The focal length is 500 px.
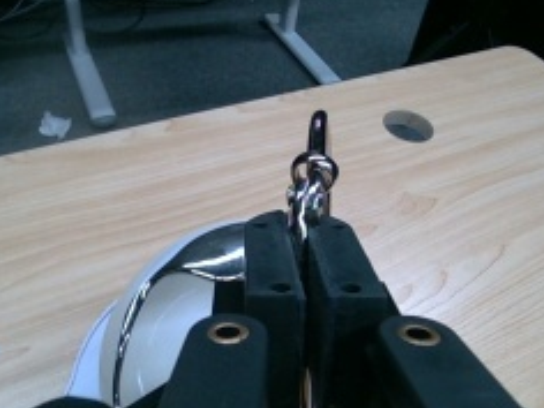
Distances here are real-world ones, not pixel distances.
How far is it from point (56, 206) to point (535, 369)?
34.8cm

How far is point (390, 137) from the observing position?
475 mm

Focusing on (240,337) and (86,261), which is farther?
(86,261)

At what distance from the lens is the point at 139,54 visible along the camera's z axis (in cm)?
165.8

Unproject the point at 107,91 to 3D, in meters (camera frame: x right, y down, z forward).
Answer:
(-0.500, -0.341, 1.501)

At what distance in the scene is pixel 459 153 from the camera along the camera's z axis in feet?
1.548

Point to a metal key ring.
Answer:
[312, 180]

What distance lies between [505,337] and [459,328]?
0.104 feet

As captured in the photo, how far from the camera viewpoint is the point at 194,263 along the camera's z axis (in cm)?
20.2

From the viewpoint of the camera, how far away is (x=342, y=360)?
0.264ft

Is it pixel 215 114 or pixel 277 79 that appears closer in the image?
pixel 215 114

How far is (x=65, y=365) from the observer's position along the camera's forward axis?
282 mm

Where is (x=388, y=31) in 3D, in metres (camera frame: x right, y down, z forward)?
(0.461, -0.690, 2.059)

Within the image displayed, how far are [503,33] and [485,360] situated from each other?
4.052ft

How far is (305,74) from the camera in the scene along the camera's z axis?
1.721 metres

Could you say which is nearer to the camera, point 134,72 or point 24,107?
point 24,107

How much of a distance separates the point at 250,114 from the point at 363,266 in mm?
395

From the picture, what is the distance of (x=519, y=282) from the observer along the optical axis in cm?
37.5
